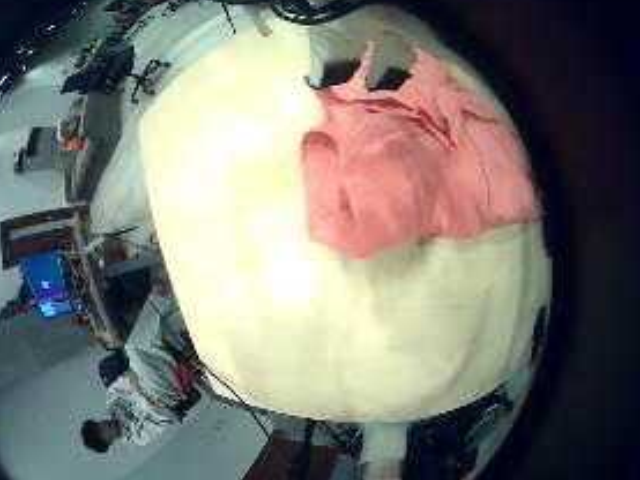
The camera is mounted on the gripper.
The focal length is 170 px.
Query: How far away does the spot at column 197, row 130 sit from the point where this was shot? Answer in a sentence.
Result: In this image, the depth of the spot at column 197, row 130 is roughly 0.22 m.
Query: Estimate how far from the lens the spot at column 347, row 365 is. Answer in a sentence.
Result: Seen from the camera, the spot at column 347, row 365 lies at a depth of 0.23 m.
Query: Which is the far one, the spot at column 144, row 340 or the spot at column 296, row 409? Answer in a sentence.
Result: Between the spot at column 144, row 340 and the spot at column 296, row 409, the greater distance from the camera belongs to the spot at column 144, row 340.
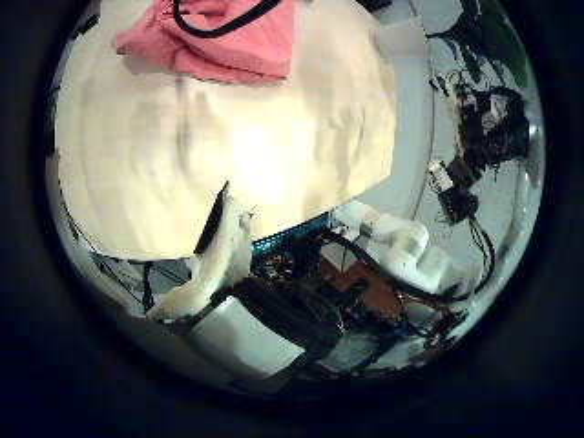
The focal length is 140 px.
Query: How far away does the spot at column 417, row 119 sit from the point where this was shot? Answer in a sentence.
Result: In this image, the depth of the spot at column 417, row 119 is roughly 0.78 m.
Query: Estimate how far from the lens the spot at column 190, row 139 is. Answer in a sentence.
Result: Seen from the camera, the spot at column 190, row 139 lies at a depth of 0.18 m.
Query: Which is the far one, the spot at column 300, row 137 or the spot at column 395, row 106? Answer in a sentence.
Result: Between the spot at column 300, row 137 and the spot at column 395, row 106, the greater distance from the camera belongs to the spot at column 395, row 106.
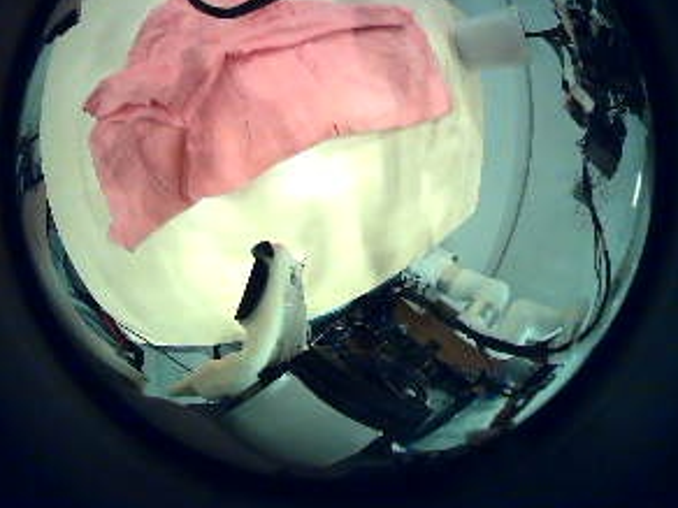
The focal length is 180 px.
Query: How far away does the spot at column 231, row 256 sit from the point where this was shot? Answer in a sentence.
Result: In this image, the depth of the spot at column 231, row 256 is roughly 0.25 m.
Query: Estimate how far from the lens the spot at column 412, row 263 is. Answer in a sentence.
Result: Seen from the camera, the spot at column 412, row 263 lies at a depth of 0.51 m.
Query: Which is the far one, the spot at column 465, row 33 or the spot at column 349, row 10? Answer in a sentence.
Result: Between the spot at column 465, row 33 and the spot at column 349, row 10, the greater distance from the camera belongs to the spot at column 465, row 33.
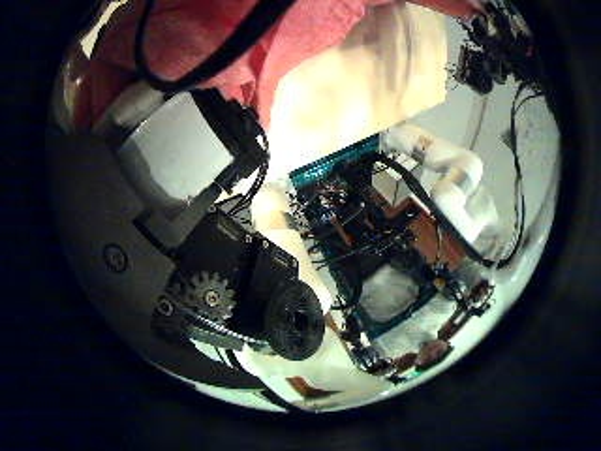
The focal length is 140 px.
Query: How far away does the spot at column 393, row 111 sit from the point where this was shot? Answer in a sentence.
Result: In this image, the depth of the spot at column 393, row 111 is roughly 0.35 m.
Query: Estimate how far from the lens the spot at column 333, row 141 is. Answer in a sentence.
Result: Seen from the camera, the spot at column 333, row 141 lies at a depth of 0.33 m.
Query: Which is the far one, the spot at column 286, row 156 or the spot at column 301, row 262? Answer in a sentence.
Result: Between the spot at column 286, row 156 and the spot at column 301, row 262, the greater distance from the camera belongs to the spot at column 286, row 156.
